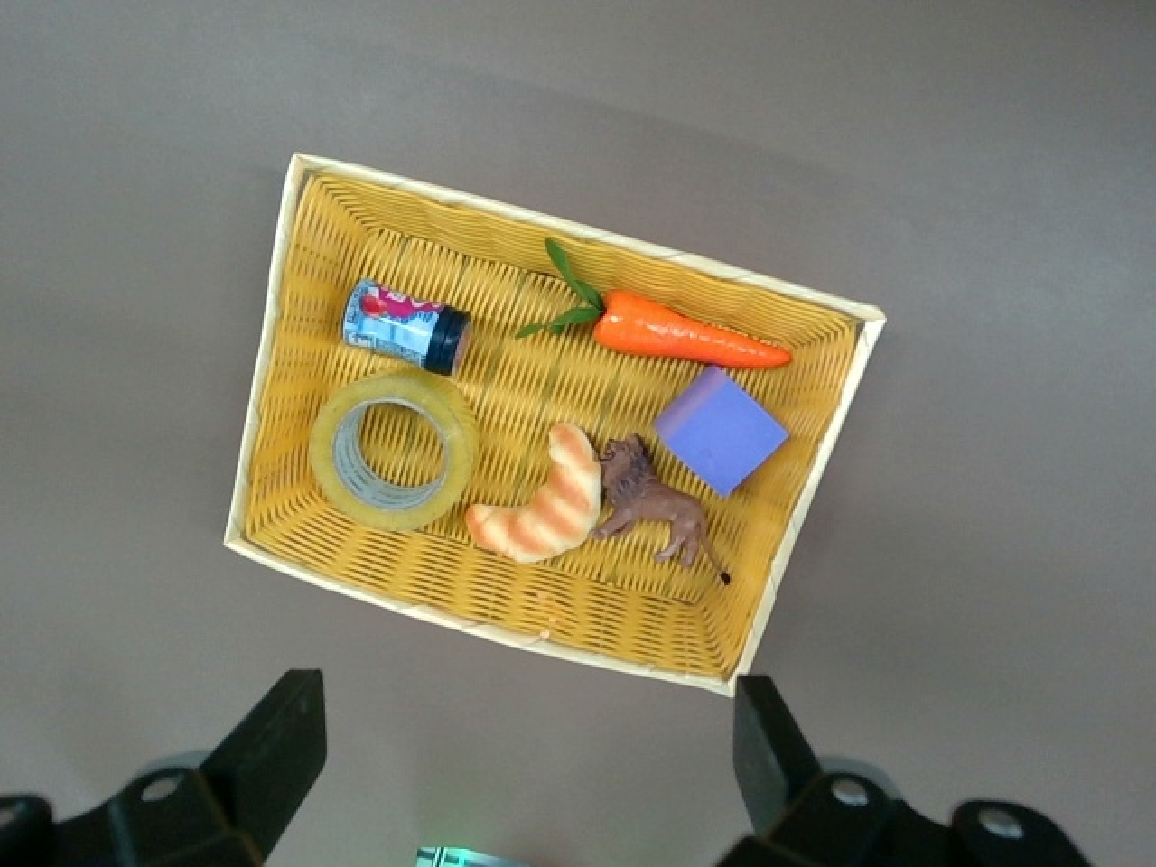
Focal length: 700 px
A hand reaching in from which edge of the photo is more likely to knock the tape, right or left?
Left.
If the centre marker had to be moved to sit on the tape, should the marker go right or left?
Left.
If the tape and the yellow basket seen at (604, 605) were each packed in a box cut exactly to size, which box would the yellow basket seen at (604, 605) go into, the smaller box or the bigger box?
The bigger box.
